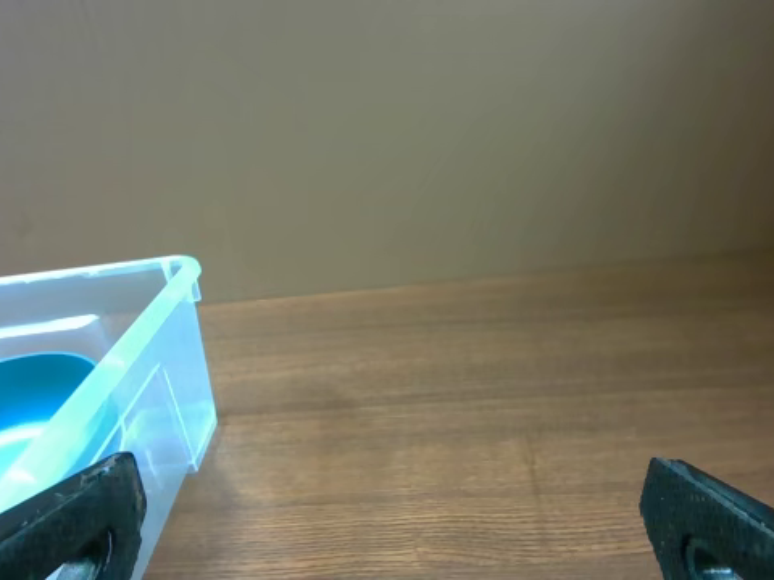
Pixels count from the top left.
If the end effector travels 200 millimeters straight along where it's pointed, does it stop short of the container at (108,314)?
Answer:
yep
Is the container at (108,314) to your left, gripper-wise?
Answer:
yep
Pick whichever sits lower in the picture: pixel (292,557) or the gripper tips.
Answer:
pixel (292,557)
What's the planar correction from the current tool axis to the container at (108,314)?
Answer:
left by 236 millimeters / down by 117 millimeters
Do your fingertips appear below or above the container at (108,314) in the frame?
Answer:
below
